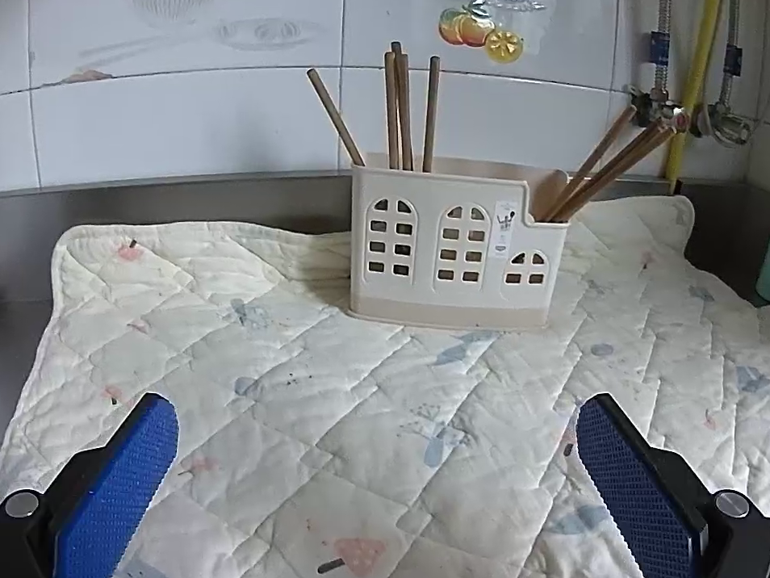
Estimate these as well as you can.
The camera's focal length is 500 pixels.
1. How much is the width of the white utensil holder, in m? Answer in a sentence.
The white utensil holder is roughly 0.188 m across.
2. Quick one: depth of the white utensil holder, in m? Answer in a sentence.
In this image, the depth of the white utensil holder is roughly 0.425 m.
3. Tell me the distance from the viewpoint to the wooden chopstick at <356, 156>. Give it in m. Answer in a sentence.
The distance between the lens and the wooden chopstick at <356, 156> is 0.409 m.
